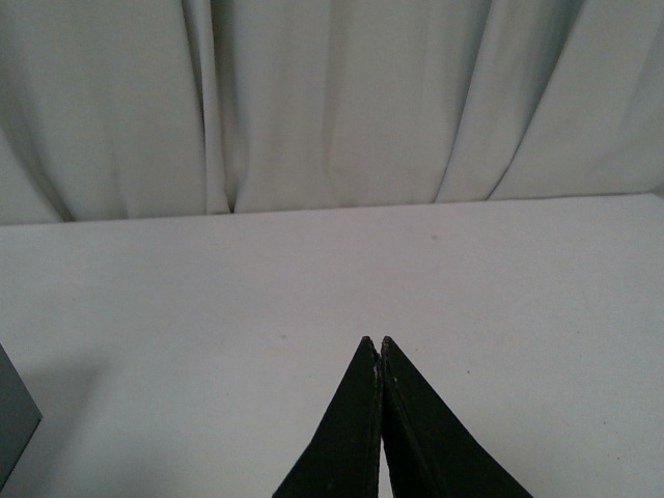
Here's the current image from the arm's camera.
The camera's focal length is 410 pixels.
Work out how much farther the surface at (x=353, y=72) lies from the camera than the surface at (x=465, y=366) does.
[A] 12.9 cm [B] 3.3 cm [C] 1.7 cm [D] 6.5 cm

[A] 12.9 cm

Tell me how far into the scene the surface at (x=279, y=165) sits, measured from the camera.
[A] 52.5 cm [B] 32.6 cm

[A] 52.5 cm

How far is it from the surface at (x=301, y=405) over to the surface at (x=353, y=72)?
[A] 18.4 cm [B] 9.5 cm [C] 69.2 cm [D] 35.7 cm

[D] 35.7 cm

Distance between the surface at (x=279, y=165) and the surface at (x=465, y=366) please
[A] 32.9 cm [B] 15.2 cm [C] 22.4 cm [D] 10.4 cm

[A] 32.9 cm

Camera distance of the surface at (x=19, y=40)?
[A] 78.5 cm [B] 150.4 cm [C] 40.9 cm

[C] 40.9 cm

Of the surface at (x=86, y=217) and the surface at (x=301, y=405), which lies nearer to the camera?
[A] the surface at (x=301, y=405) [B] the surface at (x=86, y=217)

[A] the surface at (x=301, y=405)

